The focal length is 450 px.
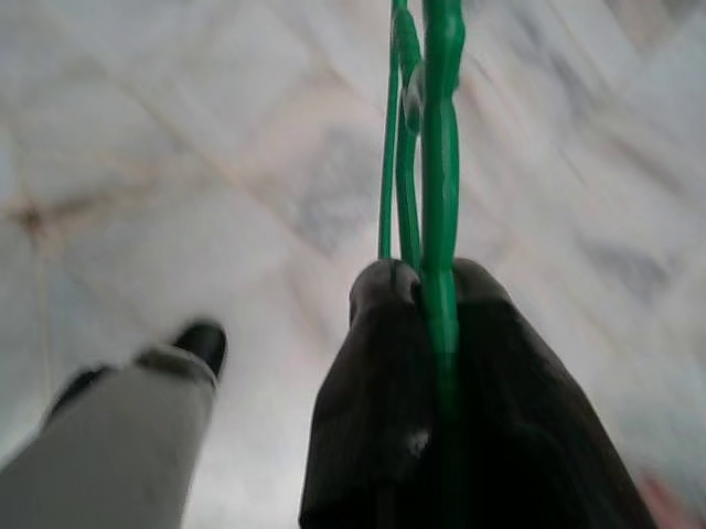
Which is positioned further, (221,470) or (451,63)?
(221,470)

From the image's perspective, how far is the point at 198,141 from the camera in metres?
0.636

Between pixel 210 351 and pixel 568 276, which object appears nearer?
pixel 210 351

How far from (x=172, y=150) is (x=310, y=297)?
28.5 centimetres

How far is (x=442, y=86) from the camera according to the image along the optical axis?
0.211ft

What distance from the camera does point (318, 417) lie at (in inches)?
2.38

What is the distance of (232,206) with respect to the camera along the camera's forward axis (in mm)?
634

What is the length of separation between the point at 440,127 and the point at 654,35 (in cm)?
110.2

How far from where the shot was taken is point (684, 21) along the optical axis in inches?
35.91

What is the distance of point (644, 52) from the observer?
34.57 inches

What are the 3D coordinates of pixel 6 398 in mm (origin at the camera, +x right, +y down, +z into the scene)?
(-422, 165, 536)

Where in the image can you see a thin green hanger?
(440, 131)

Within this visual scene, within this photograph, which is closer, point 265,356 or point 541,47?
point 265,356

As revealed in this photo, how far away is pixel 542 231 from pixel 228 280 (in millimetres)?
538

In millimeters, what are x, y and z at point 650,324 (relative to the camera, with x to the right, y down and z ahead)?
(547, 116, 820)

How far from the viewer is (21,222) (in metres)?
0.567

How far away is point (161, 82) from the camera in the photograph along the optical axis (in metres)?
0.636

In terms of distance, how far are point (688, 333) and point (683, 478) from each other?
0.859 feet
